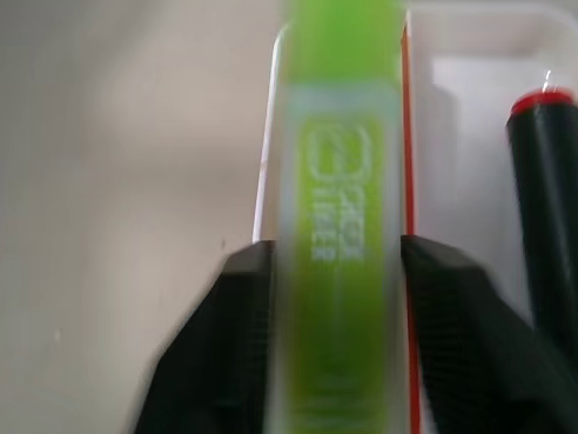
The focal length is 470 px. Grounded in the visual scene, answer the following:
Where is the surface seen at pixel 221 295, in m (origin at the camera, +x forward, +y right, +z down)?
(0.077, -0.011, 0.013)

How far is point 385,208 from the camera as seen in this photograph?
0.306 ft

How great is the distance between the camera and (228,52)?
163mm

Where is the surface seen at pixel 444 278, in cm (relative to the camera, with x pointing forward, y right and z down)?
(7.8, 2.7, 1.0)

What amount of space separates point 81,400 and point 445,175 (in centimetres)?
12.2

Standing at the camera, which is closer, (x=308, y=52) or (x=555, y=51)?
(x=308, y=52)

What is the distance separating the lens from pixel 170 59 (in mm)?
165

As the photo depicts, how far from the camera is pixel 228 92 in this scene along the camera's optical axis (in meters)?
0.157

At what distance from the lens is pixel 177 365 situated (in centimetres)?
6.6

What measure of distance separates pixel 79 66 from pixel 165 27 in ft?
0.111

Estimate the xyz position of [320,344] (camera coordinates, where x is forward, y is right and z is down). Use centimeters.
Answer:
(9.1, 0.6, 2.5)

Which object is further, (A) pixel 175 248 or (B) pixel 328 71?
(A) pixel 175 248

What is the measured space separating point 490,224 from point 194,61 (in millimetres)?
112

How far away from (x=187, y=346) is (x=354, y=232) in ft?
0.129

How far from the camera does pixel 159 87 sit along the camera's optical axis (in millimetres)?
161

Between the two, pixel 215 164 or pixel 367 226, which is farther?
pixel 215 164

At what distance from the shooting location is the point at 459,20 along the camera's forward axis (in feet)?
0.459

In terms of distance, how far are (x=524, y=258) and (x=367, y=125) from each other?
61mm

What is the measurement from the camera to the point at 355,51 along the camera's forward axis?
0.347 feet

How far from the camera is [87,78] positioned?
0.165 meters

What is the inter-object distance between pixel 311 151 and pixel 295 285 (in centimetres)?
2.8
